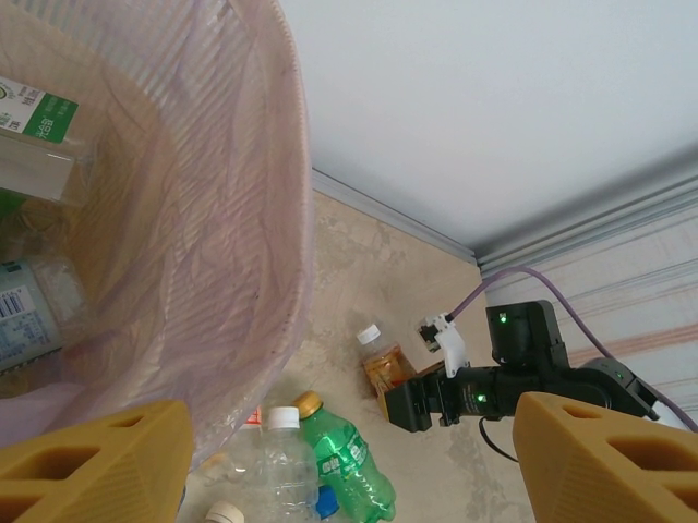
Shift the hand to face the ribbed white cap at pixel [281, 416]: how much over and up or down? Measure in inches. Digits only. Count right and up as positive.
=> [-2.5, -9.9]
Forward gap along the approach axis between gripper tips and the green plastic bottle? Measure in inches. Digits only.
=> 8.9
Along the gripper frame's vertical axis, how far is the green plastic bottle from where the gripper points? Measure in inches. Digits only. Count up as positive.
=> -12.2
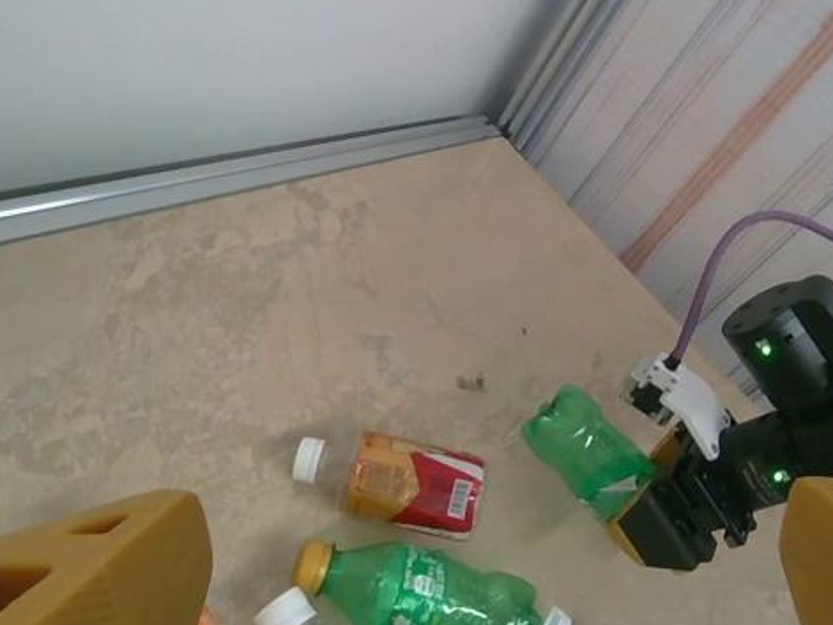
Shift the hand to face the ribbed white cap at pixel [290, 609]: how much over and up or down? Measure in inches. Digits only. Positive means right and up.
=> [-4.4, -11.0]
Forward gap along the approach axis between gripper tips and the ribbed white cap at pixel [290, 609]? Measure in inches. Digits only.
=> 7.7
